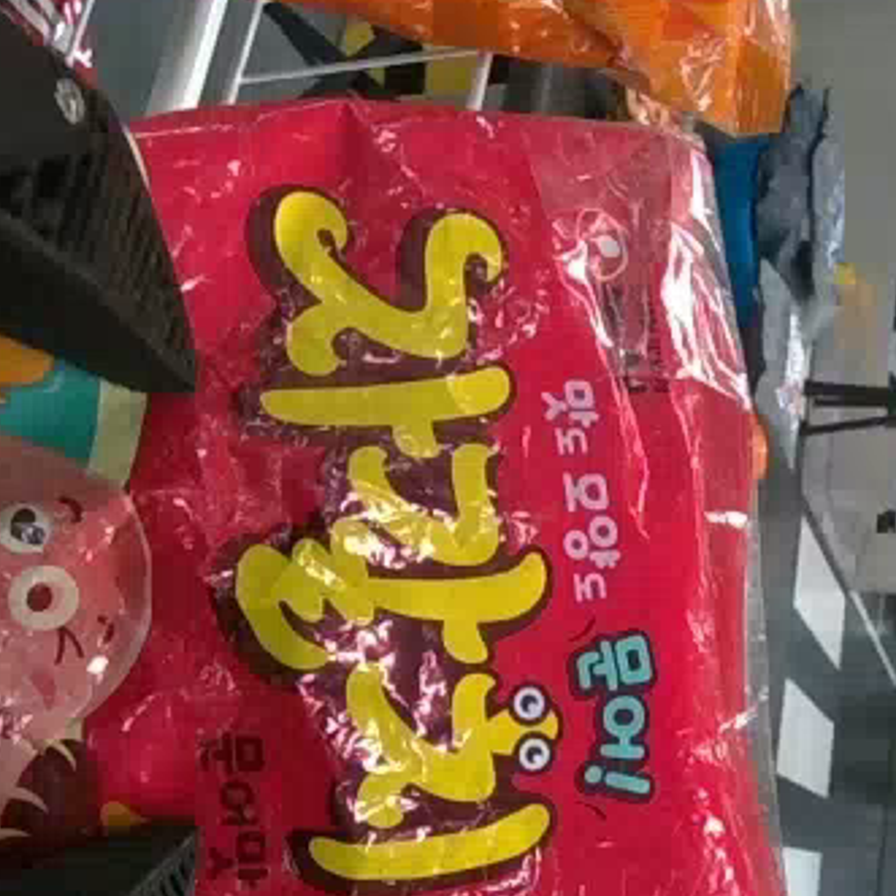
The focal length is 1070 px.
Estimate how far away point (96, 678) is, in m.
0.167
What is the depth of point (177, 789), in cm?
16.8
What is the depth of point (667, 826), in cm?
18.0
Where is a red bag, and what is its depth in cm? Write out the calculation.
Position in the image: (442, 675)
Opposite edges: (149, 547), (749, 511)
Size in the image = sqrt((749 - 149)^2 + (547 - 511)^2) = 601 px
Physical size ≈ 10.3 cm
Depth = focal length * physical size / size in the image = 1070 * 10.3 / 601 = 18.3 cm
